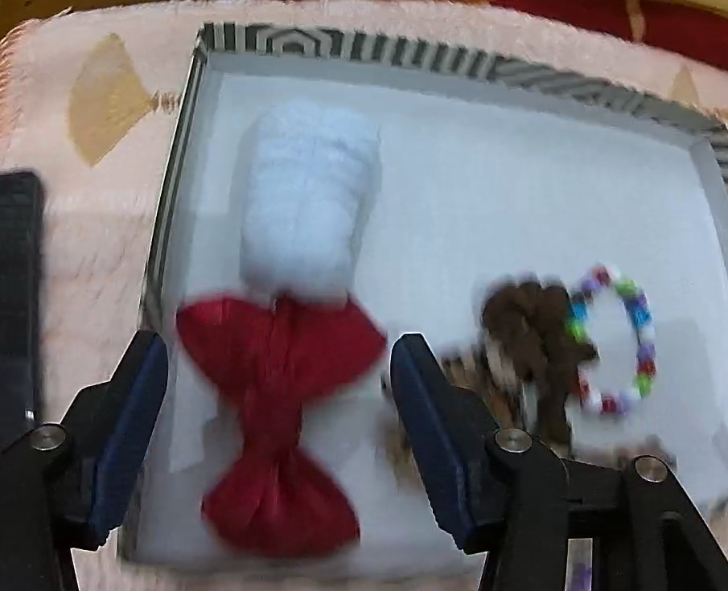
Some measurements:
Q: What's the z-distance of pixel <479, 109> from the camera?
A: About 246 mm.
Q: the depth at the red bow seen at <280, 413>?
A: About 163 mm.
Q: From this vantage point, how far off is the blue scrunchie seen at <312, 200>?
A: About 170 mm.
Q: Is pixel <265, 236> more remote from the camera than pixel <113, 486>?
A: Yes.
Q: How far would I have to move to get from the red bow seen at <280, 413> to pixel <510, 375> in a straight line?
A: About 89 mm.
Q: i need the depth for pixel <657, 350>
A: About 228 mm.
